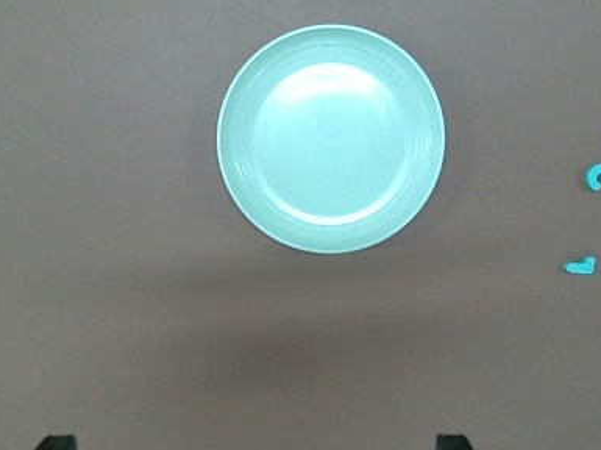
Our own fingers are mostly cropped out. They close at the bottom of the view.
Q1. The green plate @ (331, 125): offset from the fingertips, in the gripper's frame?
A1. Right by 0.041 m; up by 0.112 m; forward by 0.389 m.

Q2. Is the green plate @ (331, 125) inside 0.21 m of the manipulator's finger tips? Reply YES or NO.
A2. NO.

